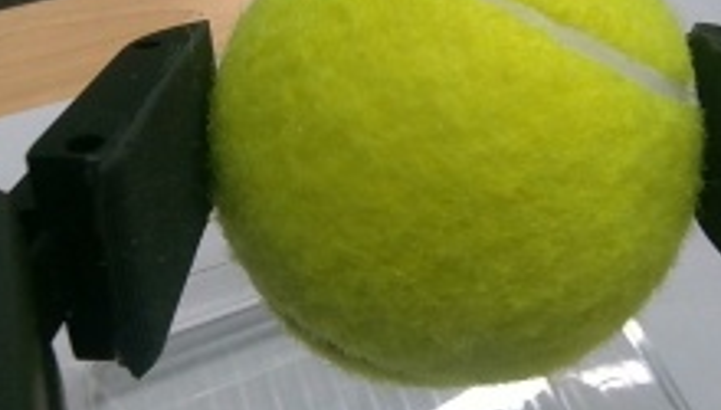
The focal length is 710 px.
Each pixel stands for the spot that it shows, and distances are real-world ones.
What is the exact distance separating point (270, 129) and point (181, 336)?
7.96 inches

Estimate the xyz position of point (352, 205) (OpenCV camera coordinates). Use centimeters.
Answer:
(-0.1, 0.0, 6.9)

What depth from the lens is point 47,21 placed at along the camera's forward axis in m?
0.395

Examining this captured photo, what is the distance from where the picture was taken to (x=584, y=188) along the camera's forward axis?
0.067 m

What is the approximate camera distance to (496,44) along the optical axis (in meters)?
0.063

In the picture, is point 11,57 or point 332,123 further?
point 11,57

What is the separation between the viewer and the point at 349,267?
0.072 metres

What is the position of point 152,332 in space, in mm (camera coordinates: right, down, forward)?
(-23, 14, 81)

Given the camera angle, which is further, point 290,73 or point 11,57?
point 11,57

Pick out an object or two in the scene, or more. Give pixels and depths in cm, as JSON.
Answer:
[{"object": "tennis ball", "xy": [453, 136], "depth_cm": 6.4}]

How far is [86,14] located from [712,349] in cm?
35.1

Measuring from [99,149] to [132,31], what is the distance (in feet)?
1.122

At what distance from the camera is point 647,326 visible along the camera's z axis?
0.865 ft

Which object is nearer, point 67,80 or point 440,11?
point 440,11

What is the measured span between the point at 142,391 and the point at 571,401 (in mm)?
146

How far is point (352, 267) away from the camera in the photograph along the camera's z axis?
0.072 metres

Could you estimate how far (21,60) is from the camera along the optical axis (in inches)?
15.05

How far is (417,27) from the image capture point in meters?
0.064
